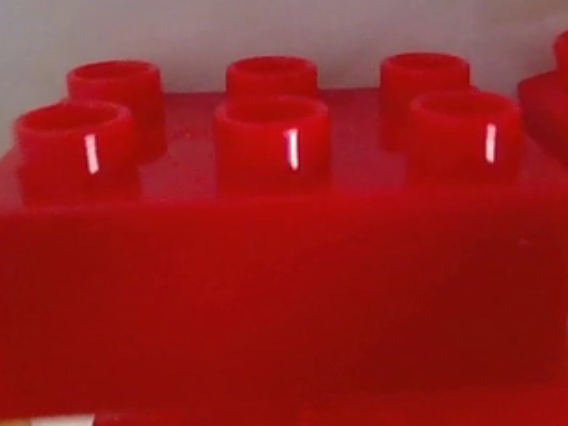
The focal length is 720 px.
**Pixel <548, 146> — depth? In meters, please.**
Somewhere near 0.072 meters.

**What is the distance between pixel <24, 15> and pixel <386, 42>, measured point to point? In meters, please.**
Straight line: 0.040 meters.

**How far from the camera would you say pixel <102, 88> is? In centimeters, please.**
6.8 centimeters or so.

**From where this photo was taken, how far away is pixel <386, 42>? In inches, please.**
3.1 inches, roughly.

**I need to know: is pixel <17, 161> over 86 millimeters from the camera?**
No.

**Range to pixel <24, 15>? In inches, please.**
Around 3.1 inches.

